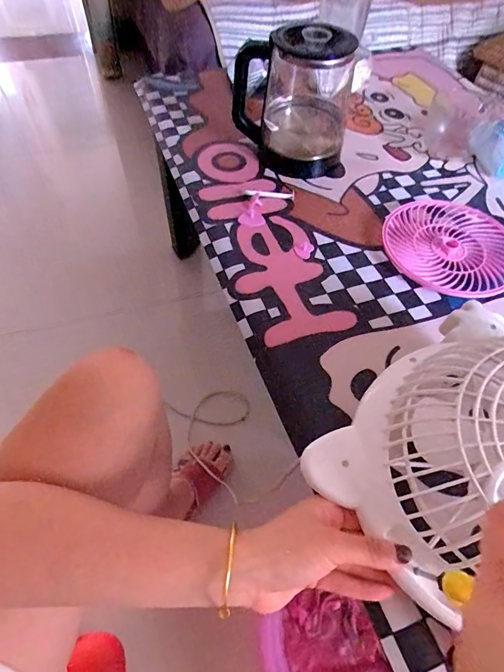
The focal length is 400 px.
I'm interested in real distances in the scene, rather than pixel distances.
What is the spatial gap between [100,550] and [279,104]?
669 millimetres

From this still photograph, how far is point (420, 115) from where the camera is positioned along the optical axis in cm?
78.1

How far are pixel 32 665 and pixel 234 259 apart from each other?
0.467 m

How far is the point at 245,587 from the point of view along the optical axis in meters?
0.278

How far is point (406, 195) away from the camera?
0.650 meters

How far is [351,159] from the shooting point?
0.674 metres

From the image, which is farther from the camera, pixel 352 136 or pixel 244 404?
pixel 244 404

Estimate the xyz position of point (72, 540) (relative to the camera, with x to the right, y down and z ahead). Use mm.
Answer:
(-133, 152, 299)

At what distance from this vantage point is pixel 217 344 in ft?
3.068

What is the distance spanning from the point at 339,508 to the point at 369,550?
0.042 m

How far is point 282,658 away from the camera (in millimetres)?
643

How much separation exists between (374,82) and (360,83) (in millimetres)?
40

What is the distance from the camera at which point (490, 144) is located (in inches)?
26.05

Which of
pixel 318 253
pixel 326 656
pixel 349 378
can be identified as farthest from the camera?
pixel 326 656

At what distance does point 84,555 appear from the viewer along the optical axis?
0.974 ft

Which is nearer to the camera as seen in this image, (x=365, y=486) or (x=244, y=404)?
(x=365, y=486)

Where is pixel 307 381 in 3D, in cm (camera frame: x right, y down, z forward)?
(6.2, 5.0, 44.4)

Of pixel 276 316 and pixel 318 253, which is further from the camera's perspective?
pixel 318 253

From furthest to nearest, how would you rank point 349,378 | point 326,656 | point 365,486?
point 326,656 > point 349,378 > point 365,486

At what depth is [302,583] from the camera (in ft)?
0.927

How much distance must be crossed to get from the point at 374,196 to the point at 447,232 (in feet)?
0.415

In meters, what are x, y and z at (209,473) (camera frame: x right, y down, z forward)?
(-0.082, 0.264, 0.774)

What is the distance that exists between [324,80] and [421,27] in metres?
0.976
